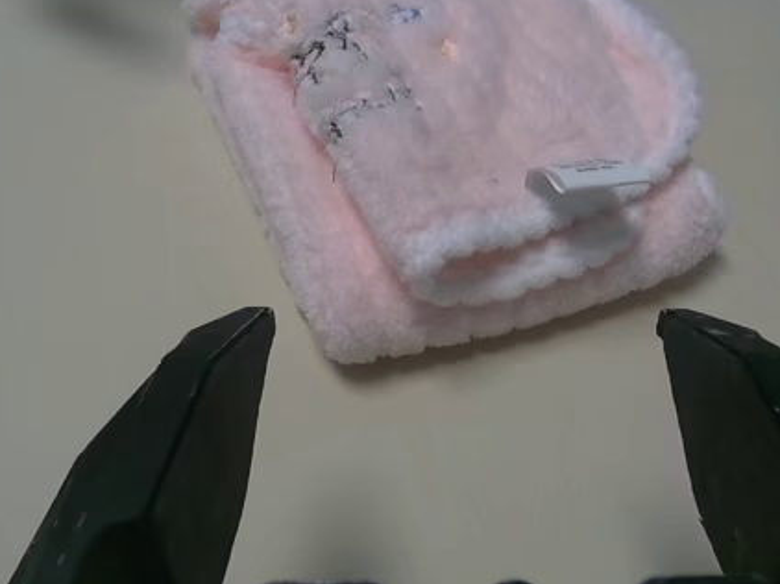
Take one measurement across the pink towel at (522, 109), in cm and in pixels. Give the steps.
Physical size ≈ 14.4 cm
Edges: (243, 173), (690, 72)
Size in pixels = √((690 - 243)² + (173 - 72)²) = 458 px
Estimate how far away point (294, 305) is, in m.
0.198
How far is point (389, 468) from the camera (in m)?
0.169
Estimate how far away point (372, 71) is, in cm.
20.6
